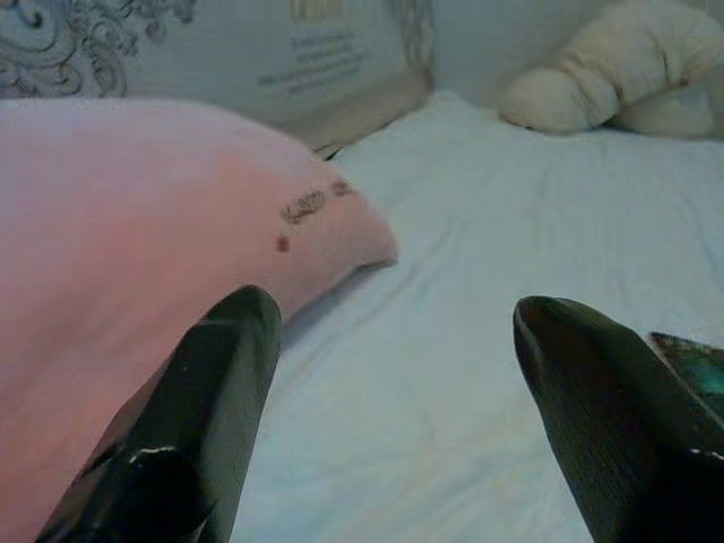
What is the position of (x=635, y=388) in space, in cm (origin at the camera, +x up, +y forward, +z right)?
(-1.6, 6.5, 3.8)

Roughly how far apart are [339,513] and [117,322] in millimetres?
149

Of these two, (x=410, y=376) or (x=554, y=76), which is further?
(x=554, y=76)

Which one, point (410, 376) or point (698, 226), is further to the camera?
point (698, 226)

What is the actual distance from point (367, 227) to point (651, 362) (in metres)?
0.312

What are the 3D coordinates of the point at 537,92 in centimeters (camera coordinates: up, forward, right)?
(37.9, 96.0, 36.8)

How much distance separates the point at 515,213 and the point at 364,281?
0.877 ft

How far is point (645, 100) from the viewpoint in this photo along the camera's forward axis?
975mm

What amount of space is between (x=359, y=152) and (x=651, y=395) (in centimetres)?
74.9

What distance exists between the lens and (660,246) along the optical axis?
1.779 ft

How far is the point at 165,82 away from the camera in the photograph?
45.9 cm

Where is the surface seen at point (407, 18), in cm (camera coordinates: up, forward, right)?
(58.1, 104.4, 10.2)

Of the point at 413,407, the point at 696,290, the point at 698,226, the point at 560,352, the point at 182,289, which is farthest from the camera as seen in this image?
the point at 698,226

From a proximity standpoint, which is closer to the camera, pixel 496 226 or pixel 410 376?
pixel 410 376

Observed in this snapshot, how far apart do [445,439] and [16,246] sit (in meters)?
0.253

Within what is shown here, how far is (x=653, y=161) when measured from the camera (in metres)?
0.824

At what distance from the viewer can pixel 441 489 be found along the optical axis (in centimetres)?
25.6

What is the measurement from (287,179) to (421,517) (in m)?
0.236

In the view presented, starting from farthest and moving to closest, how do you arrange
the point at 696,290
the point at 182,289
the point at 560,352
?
1. the point at 696,290
2. the point at 182,289
3. the point at 560,352

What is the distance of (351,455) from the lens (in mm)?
270

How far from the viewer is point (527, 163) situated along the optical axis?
773mm

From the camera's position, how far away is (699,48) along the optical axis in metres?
0.901

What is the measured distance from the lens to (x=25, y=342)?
0.195 meters
